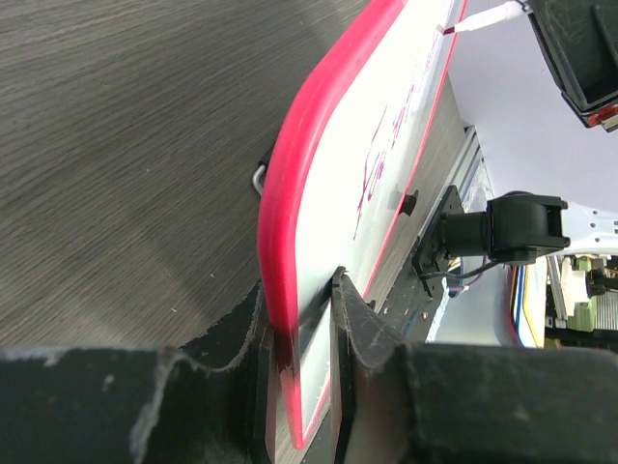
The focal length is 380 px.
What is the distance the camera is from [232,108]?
27.8 centimetres

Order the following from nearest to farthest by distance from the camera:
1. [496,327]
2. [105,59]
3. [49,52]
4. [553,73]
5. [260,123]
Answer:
[49,52], [105,59], [553,73], [260,123], [496,327]

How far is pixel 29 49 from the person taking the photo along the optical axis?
0.18 meters

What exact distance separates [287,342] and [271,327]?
1.9 centimetres

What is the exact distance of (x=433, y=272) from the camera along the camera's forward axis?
516mm

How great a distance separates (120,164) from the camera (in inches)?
8.35

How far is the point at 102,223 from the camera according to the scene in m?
0.20

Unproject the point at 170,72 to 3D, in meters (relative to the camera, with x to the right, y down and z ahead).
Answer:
(-0.089, -0.104, 0.241)

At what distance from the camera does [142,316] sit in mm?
215

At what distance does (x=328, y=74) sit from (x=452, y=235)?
485mm

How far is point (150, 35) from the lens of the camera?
23.2cm

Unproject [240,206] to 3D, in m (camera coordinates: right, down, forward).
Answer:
(-0.050, -0.020, 0.277)

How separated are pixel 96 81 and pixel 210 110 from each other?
7.6 centimetres

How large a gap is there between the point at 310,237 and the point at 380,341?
3.4cm

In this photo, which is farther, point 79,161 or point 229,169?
point 229,169

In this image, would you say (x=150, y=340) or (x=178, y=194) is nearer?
(x=150, y=340)

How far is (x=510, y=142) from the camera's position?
0.73 meters
